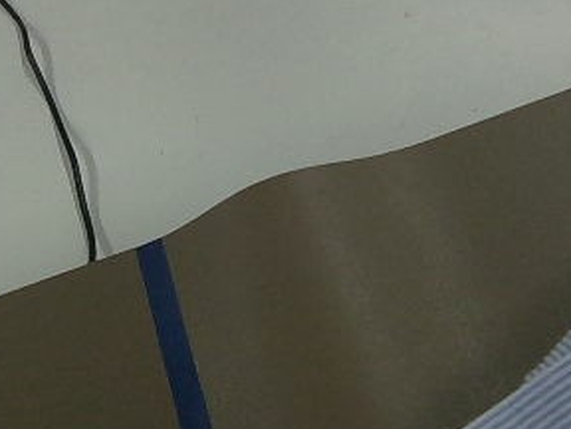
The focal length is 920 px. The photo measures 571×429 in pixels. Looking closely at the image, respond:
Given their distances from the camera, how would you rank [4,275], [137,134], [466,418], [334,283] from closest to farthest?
[466,418] → [334,283] → [4,275] → [137,134]

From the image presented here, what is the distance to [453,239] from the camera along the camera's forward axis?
12.18 inches

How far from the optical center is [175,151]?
485mm

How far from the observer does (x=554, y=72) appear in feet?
1.549

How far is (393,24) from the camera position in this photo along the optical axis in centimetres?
50.5

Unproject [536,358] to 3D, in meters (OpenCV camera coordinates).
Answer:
(0.077, 0.044, 0.285)

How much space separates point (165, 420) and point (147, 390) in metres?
0.012

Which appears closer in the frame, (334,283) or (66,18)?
(334,283)

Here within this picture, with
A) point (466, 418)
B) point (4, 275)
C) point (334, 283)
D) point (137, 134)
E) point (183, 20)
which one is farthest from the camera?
point (183, 20)

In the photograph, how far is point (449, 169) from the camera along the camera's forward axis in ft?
1.060

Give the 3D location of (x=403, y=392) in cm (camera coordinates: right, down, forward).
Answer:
(3.6, 5.5, 28.6)

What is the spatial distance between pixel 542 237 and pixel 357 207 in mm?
62

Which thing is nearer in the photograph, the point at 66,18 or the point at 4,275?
the point at 4,275

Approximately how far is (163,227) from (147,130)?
0.063 metres

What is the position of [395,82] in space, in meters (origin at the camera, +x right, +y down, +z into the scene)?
(0.058, -0.069, 0.485)

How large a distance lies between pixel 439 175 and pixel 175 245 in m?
0.096

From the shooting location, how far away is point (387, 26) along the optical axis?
50.5cm

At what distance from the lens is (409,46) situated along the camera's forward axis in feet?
1.625

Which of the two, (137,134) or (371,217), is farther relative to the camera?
(137,134)

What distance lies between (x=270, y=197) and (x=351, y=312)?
0.173 feet

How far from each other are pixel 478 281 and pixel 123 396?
4.79 inches

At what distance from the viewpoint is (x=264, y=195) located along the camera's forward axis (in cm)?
32.7

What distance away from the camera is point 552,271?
29.9 centimetres
